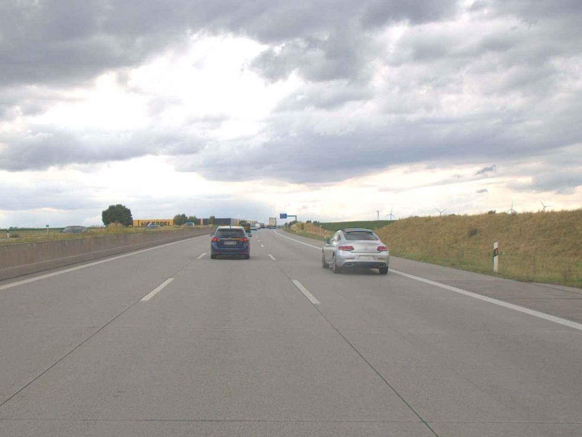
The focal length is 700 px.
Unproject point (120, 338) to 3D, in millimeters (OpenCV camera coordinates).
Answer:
(-2316, 1548, 9378)

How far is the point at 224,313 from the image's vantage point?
12.2 metres

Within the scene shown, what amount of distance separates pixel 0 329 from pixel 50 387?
4.01 m

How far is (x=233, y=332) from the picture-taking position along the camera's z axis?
33.0 feet

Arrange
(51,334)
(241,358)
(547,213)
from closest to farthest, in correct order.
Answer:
(241,358)
(51,334)
(547,213)

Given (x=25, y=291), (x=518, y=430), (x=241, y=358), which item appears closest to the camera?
(x=518, y=430)

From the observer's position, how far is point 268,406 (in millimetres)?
5917

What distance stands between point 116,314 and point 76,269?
40.1 feet

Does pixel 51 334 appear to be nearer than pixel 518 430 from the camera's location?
No

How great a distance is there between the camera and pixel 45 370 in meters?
7.23

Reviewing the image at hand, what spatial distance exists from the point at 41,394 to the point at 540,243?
216 feet

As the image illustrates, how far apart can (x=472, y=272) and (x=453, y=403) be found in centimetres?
1855

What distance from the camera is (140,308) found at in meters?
12.7

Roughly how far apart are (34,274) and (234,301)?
359 inches

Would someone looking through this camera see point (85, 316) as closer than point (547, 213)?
Yes

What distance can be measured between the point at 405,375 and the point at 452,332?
3.29 metres

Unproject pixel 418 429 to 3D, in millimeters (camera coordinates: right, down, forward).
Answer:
(980, 1549, 5428)

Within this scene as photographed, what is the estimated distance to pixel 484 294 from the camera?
1639cm

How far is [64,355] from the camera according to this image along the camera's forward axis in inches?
316

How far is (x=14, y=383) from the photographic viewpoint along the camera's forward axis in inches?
261

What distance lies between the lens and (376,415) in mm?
5712

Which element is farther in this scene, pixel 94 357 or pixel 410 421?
pixel 94 357

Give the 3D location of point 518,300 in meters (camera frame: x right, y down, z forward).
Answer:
(4.83, 1.66, 15.10)
